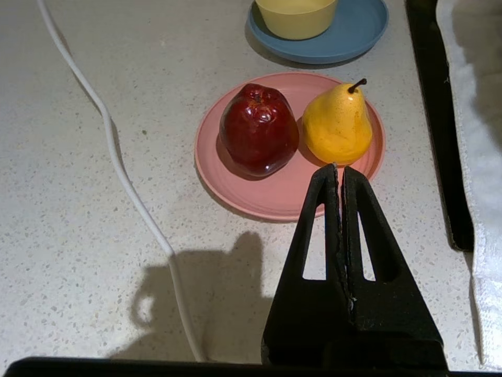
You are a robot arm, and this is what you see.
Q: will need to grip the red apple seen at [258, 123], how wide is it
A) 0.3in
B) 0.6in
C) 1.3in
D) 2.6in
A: D
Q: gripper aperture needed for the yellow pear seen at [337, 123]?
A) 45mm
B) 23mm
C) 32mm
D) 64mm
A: D
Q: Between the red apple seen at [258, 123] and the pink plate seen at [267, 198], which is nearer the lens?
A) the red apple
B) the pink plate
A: A
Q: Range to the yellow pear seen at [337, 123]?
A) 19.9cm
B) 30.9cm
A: B
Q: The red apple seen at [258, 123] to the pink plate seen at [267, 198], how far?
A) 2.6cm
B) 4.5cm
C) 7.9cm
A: C
